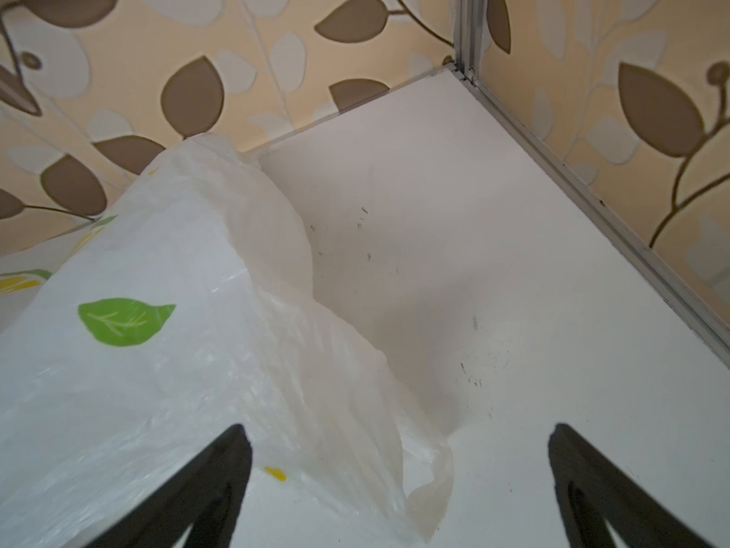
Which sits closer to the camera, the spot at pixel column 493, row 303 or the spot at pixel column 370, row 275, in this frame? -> spot at pixel column 493, row 303
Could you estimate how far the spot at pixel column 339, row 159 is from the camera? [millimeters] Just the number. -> 453
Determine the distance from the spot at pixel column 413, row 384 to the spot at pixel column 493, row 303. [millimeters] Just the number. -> 110
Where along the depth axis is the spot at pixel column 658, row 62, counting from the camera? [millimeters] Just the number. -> 231
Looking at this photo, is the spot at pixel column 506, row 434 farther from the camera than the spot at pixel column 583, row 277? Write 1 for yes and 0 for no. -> 0
